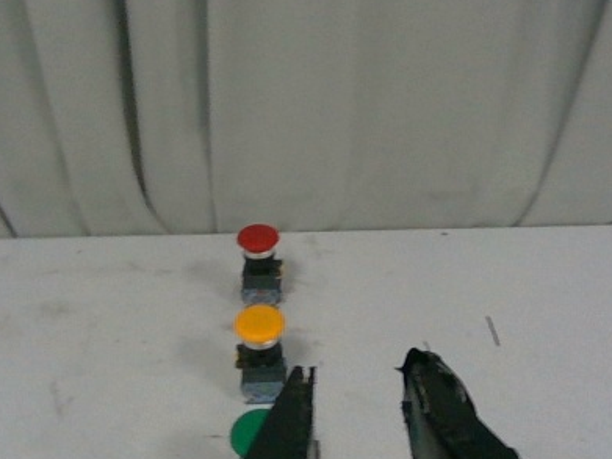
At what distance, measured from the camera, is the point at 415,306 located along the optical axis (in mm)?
590

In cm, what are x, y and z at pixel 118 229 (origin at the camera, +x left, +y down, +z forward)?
(20.8, 0.0, 68.4)

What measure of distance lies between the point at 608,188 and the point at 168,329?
46.6cm

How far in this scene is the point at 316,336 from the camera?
0.557 meters

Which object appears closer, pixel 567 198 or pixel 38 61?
pixel 38 61

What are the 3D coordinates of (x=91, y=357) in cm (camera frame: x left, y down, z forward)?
(18.8, 11.3, 53.8)

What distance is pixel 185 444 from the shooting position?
46.2 centimetres

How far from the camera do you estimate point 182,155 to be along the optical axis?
2.020ft

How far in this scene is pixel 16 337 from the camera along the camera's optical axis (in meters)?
0.559

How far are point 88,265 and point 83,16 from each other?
255 mm

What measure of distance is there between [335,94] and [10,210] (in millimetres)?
370

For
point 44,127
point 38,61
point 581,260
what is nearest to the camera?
point 38,61

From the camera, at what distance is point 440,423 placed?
0.081 metres

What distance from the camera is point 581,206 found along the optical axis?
0.671 metres

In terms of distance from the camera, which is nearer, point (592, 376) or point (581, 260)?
point (592, 376)

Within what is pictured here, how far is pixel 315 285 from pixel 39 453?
28.5 centimetres

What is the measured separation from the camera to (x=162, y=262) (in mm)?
650
